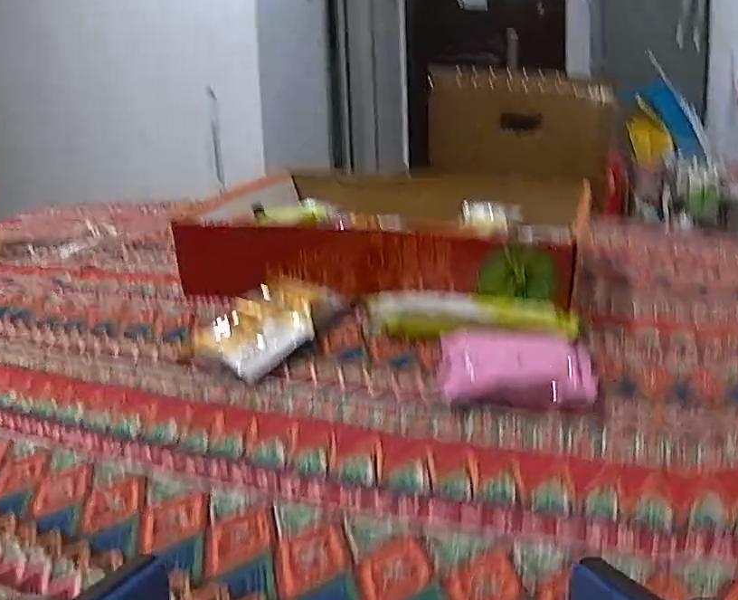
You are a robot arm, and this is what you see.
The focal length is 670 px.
Q: Any idea how far the spot at pixel (506, 520) is from the spot at pixel (458, 524)?
A) 2.2 centimetres
B) 9.9 centimetres
C) 1.0 centimetres
D) 4.7 centimetres
A: A) 2.2 centimetres
Q: Compute the depth of the spot at pixel (696, 199) in camera coordinates.
A) 96.4 centimetres
B) 136.1 centimetres
C) 271.6 centimetres
D) 192.3 centimetres
A: D) 192.3 centimetres
Q: Estimate the distance between the camera and the spot at pixel (639, 297).
A) 54.0 centimetres
B) 94.8 centimetres
A: A) 54.0 centimetres
Q: For the log: distance between the spot at pixel (279, 573) and the spot at pixel (639, 297)?
A) 26.1 centimetres
B) 40.7 centimetres
C) 10.7 centimetres
D) 16.7 centimetres
A: B) 40.7 centimetres
Q: what is distance of the spot at pixel (279, 573) to the camera
A) 18.1 centimetres
B) 25.6 centimetres
A: B) 25.6 centimetres
Q: If I'm looking through this camera, how far away is the spot at pixel (322, 189)?
A) 126.0 centimetres
B) 214.5 centimetres
C) 74.0 centimetres
A: C) 74.0 centimetres
Q: Checking: how far is the spot at pixel (519, 389) from my camera right now?
A) 37.3 centimetres
B) 4.8 centimetres
C) 9.5 centimetres
D) 18.9 centimetres
A: A) 37.3 centimetres
